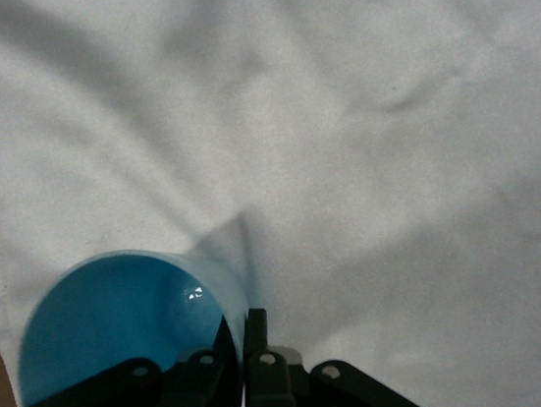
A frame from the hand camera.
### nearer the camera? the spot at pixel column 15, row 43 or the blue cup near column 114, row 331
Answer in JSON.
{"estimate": "blue cup near column 114, row 331"}

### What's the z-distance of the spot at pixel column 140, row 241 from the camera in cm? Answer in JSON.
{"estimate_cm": 20.7}

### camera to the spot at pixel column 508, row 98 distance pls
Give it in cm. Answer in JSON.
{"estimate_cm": 19.2}

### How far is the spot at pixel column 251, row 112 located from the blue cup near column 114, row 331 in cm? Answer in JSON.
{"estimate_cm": 12.9}

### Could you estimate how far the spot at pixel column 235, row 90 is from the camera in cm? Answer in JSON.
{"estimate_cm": 20.4}

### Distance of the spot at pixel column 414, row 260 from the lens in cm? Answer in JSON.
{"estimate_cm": 19.3}

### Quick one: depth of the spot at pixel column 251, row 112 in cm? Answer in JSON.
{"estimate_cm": 20.3}

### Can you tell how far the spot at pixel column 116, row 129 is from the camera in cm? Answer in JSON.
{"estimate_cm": 20.8}

